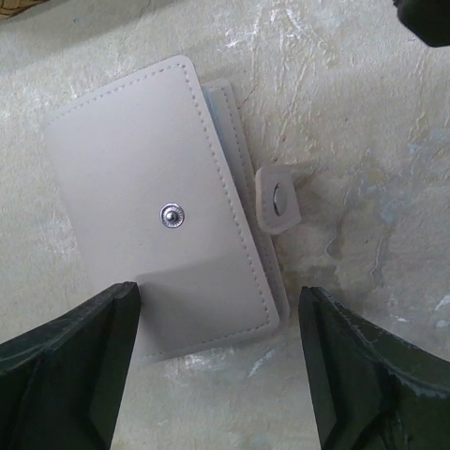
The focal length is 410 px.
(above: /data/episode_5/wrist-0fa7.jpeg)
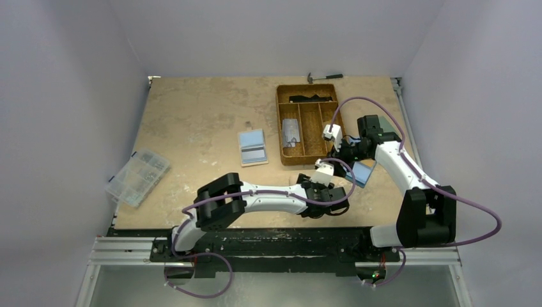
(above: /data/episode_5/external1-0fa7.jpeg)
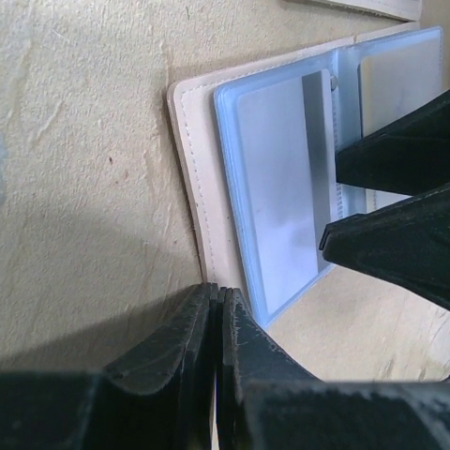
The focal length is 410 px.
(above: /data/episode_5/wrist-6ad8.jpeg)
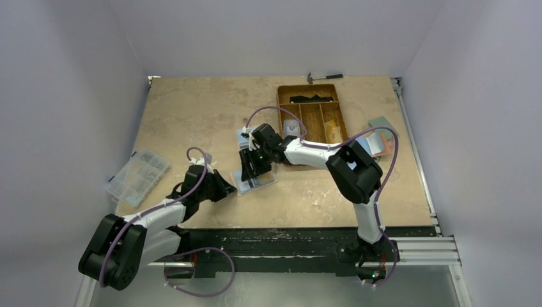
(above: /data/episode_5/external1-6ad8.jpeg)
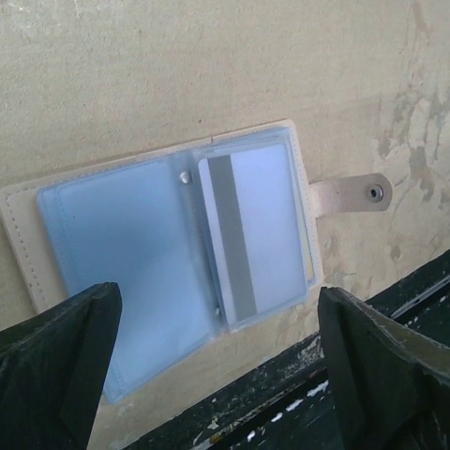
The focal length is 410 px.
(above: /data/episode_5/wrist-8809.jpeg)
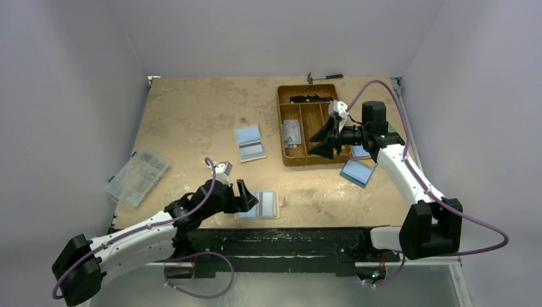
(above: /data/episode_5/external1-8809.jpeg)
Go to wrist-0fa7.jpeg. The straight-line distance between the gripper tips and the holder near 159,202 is 4.0 cm.
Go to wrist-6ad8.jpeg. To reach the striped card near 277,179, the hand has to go right.
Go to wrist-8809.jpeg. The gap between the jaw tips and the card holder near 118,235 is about 5.4 cm.
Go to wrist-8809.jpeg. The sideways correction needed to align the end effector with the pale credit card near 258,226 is 1.8 cm right.
